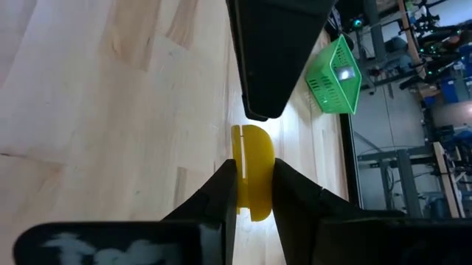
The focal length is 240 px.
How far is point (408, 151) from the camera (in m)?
2.695
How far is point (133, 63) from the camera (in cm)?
21.2
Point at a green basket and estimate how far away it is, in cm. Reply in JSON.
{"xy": [335, 92], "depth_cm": 43.3}
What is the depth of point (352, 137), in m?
0.525
